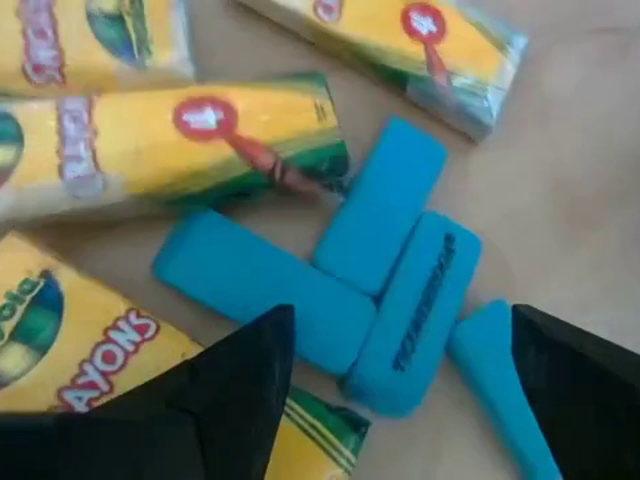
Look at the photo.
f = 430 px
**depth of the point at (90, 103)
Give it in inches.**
Estimated at 4.1 in.

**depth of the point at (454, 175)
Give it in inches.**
Estimated at 5.1 in.

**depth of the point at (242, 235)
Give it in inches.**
Estimated at 4.3 in.

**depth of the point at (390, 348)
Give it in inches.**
Estimated at 4.4 in.

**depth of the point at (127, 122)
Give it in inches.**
Estimated at 4.1 in.

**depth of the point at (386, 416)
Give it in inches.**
Estimated at 4.4 in.

